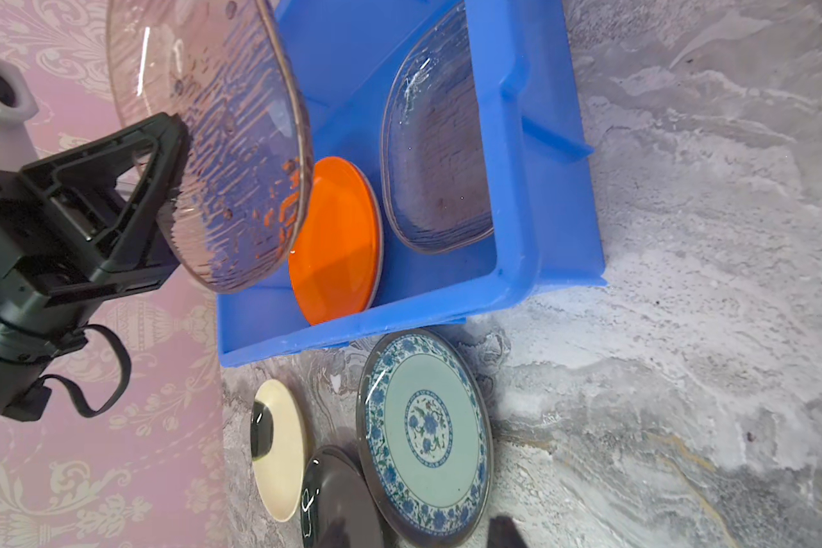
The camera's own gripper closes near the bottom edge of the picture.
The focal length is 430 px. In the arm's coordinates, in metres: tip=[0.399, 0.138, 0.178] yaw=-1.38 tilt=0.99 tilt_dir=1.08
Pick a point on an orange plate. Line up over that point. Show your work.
Orange plate: at (338, 247)
Going straight down, the gripper lands at: (686, 438)
Gap right in the picture ≈ -0.279 m
Gap up in the picture ≈ 0.123 m
Picture right, in the arm's axes = (cos(yaw), sin(yaw)) = (cos(-1.38), sin(-1.38)) = (0.190, -0.982)
Picture up, in the arm's axes = (-sin(yaw), cos(yaw)) = (0.982, 0.190)
Move = gap right · picture right + gap up · picture up = -0.279 · (0.190, -0.982) + 0.123 · (0.982, 0.190) = (0.068, 0.297) m
Goal = tip + move = (0.399, 0.138) + (0.068, 0.297) = (0.467, 0.435) m
Distance to move = √(0.068² + 0.297²) = 0.305 m
Lined up before moving (within 0.02 m)? 0.305 ≥ 0.02, so no
